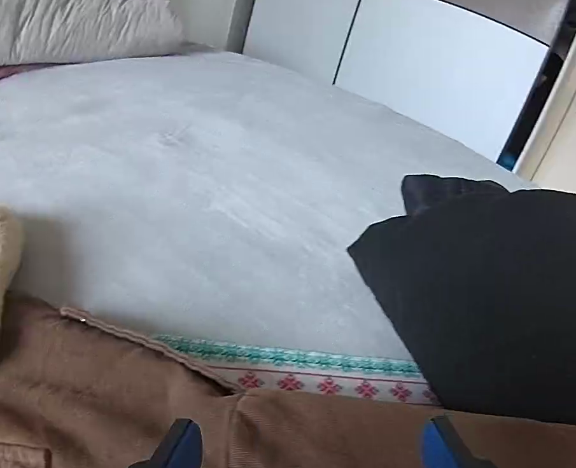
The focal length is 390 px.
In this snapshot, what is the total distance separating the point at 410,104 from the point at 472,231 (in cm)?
167.4

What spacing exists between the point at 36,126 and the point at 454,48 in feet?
5.529

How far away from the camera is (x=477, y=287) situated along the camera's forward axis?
27.6cm

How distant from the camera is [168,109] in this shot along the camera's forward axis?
2.294ft

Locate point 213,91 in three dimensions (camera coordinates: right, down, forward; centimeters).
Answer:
(-16.9, -33.2, 85.7)

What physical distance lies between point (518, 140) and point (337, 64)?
990 millimetres

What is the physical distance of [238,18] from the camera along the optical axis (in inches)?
87.86

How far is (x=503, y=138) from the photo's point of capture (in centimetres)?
158.8

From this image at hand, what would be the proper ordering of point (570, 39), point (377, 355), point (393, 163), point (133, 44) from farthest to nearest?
point (570, 39), point (133, 44), point (393, 163), point (377, 355)

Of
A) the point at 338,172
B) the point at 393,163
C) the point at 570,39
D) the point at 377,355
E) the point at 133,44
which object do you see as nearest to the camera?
the point at 377,355

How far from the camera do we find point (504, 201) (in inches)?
13.93

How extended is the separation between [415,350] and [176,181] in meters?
0.335

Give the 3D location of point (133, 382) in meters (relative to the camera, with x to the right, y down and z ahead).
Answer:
(-0.083, 0.075, 0.188)

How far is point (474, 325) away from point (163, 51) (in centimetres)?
126.9

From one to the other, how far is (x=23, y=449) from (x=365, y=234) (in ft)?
1.076

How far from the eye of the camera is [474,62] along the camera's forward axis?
154.7cm

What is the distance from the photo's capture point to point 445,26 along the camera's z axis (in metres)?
1.568

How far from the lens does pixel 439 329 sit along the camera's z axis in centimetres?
27.3

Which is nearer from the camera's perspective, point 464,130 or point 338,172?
point 338,172

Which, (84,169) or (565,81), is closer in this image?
(84,169)

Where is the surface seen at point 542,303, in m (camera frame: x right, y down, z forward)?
(0.189, 0.043, 0.247)

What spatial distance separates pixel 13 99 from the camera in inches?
27.79

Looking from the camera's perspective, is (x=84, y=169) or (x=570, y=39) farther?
(x=570, y=39)
